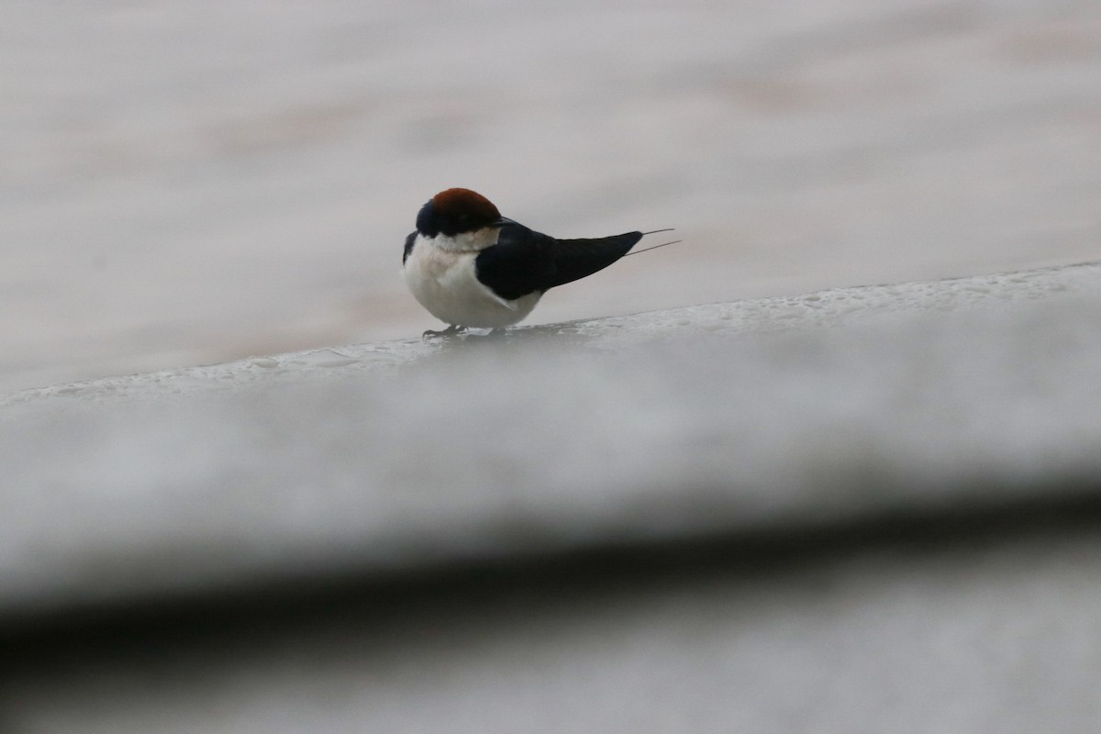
Need the farther of the bird and pixel (939, 395) from the camera.
The bird.
What distance is pixel (943, 490) from the camera at? Measure in mm.
416 millimetres.
How far is pixel (834, 624) located from the bird near (492, 263)? Measure in mm.
383 millimetres.
